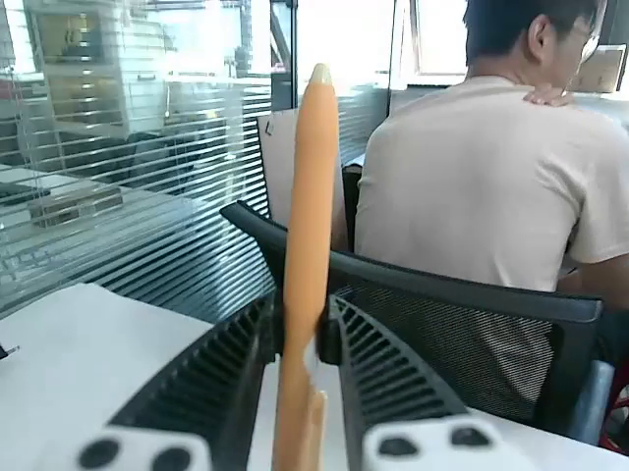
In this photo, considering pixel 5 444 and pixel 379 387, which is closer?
pixel 379 387

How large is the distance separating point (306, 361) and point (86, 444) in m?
0.067

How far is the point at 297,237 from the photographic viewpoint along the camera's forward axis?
0.125 metres

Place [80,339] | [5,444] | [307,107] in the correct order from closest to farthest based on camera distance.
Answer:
[307,107]
[5,444]
[80,339]

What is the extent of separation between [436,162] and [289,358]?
1.799ft

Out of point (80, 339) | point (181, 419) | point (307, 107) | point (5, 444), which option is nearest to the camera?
point (181, 419)

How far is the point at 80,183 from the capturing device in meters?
0.806

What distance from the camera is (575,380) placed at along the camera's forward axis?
19.98 inches

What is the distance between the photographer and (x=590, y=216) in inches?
22.75

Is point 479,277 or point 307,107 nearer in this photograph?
point 307,107

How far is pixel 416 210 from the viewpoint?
2.154 ft

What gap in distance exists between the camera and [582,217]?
58.5 centimetres

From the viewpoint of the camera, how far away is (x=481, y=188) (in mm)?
601

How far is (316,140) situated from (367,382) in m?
0.063

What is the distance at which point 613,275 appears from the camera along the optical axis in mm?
589

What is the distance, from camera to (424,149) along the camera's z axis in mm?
646

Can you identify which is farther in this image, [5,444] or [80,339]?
[80,339]

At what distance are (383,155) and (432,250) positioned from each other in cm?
16.8

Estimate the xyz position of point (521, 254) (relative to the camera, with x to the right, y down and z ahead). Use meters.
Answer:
(0.265, 0.025, 0.600)

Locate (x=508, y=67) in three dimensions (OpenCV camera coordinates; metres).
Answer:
(0.274, -0.252, 0.664)

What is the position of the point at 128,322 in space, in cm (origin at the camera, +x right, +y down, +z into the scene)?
(-28.3, 12.5, 64.1)

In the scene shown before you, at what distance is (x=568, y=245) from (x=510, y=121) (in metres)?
0.192

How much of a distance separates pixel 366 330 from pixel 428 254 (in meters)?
0.563
